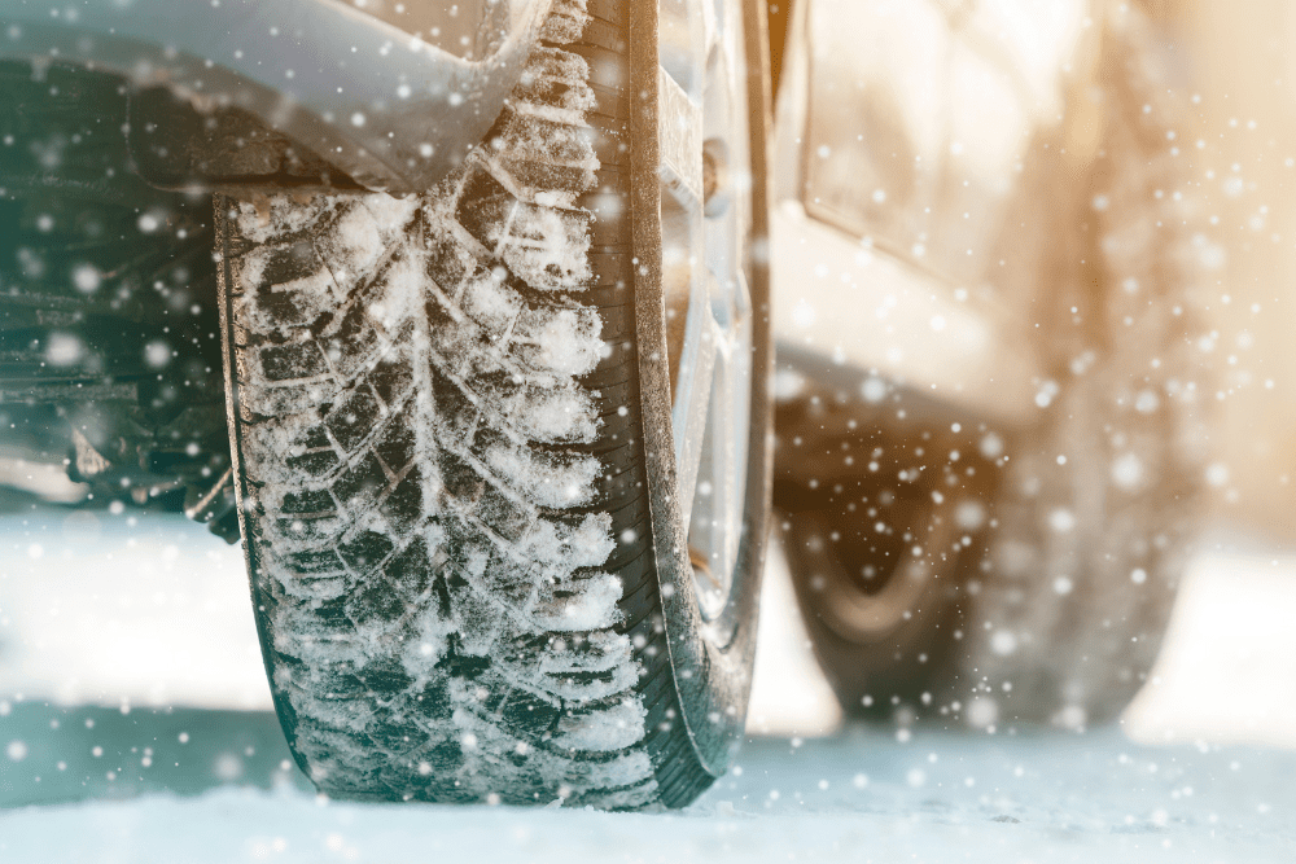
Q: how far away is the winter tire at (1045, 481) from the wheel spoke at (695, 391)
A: approximately 15.8 inches
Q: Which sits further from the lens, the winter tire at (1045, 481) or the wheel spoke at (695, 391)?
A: the winter tire
